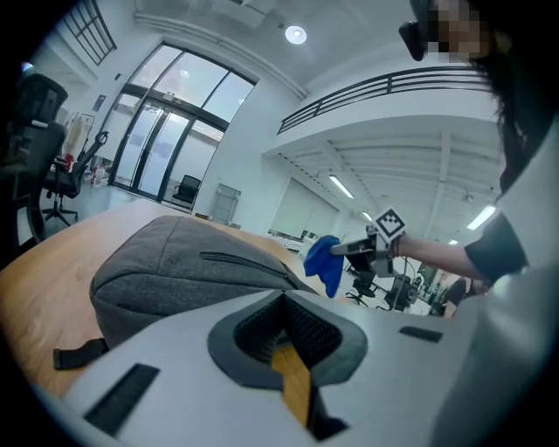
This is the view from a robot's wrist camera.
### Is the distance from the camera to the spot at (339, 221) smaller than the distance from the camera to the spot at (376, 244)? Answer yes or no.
no

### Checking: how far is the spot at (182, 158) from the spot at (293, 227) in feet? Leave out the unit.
14.4

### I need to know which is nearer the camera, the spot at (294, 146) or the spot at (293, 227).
spot at (294, 146)

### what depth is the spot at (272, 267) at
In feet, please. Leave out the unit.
0.8

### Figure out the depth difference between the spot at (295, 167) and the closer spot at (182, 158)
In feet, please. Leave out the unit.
4.9

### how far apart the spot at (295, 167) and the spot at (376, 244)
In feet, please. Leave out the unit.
15.1

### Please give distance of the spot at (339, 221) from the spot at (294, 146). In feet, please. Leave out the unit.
16.2

